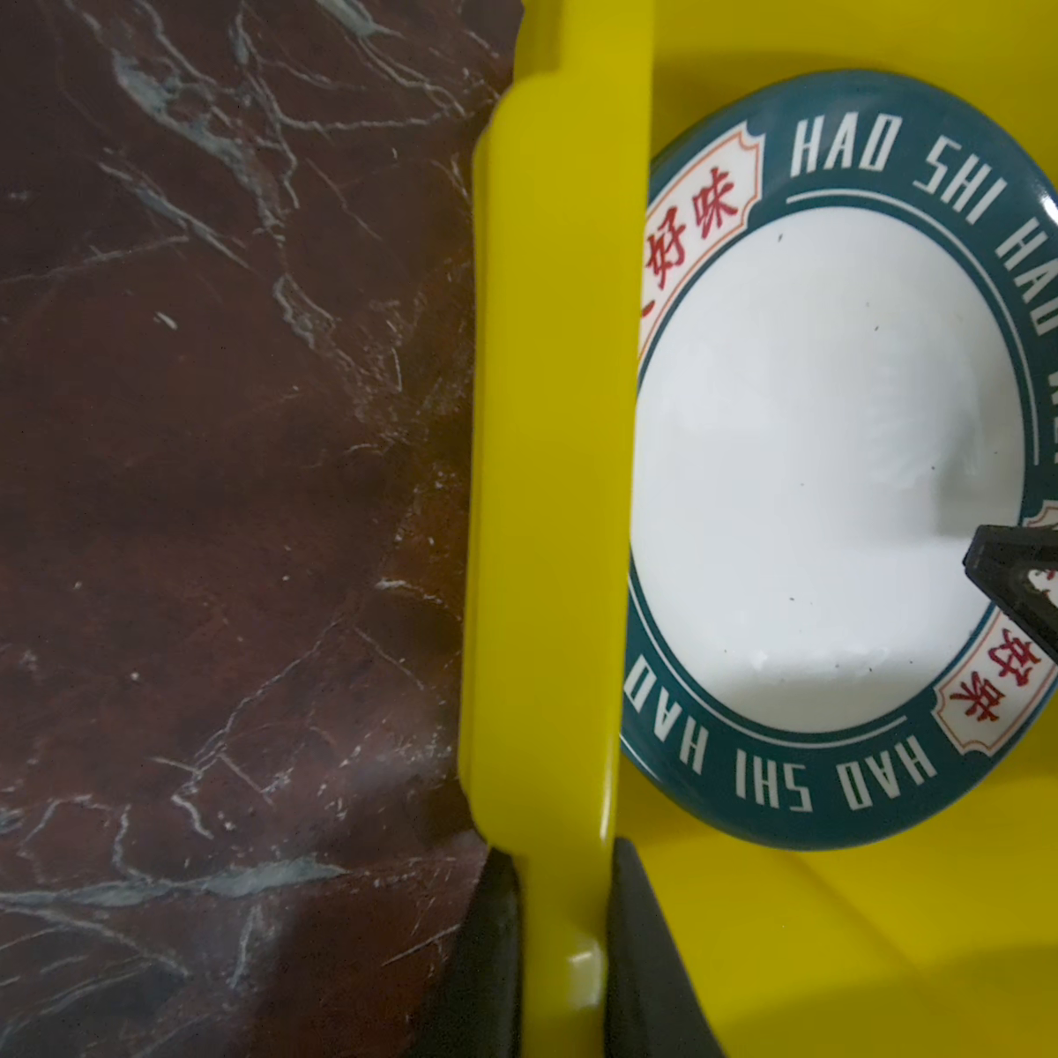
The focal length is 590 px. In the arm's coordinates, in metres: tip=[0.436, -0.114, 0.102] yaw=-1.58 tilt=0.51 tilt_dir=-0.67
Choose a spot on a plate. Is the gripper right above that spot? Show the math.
Plate: at (882, 383)
Where the gripper would land: (556, 870)
Error right in the image ≈ 0.127 m
Error up in the image ≈ 0.086 m
Image right, in the arm's axes = (cos(yaw), sin(yaw)) = (cos(-1.58), sin(-1.58)) = (-0.009, -1.000)
Image up, in the arm's axes = (-sin(yaw), cos(yaw)) = (1.000, -0.009)
Move = error right × image right + error up × image up = 0.127 × (-0.009, -1.000) + 0.086 × (1.000, -0.009) = (0.085, -0.128) m
Goal = tip + move = (0.436, -0.114) + (0.085, -0.128) = (0.521, -0.242) m
Distance to move = √(0.085² + (-0.128)²) = 0.154 m
Lined up (within 0.02 m)? 0.154 ≥ 0.02, so no
